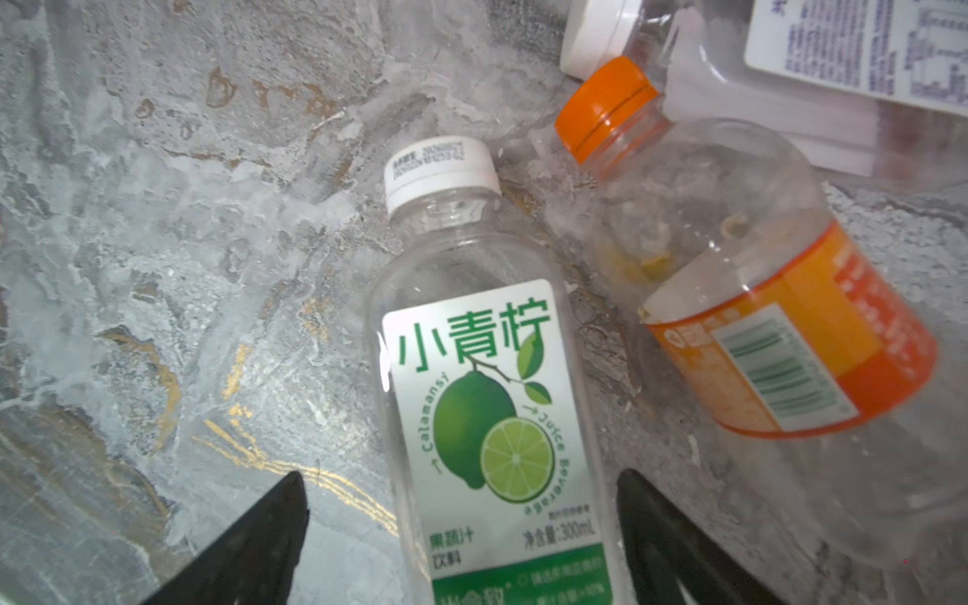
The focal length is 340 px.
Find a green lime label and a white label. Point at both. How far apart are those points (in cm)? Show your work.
Green lime label: pixel (475, 351), depth ≈ 10.1 cm
White label: pixel (828, 49), depth ≈ 10.5 cm
Offset in the image plane ≈ 14.0 cm
Depth offset = 10.5 - 10.1 = 0.4 cm
Straight-line distance = sqrt(offset in the image plane^2 + depth offset^2) = sqrt(14.0^2 + 0.4^2) = 14.0 cm
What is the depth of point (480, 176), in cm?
10.5
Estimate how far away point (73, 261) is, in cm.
14.6
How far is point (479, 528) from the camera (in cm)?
10.0
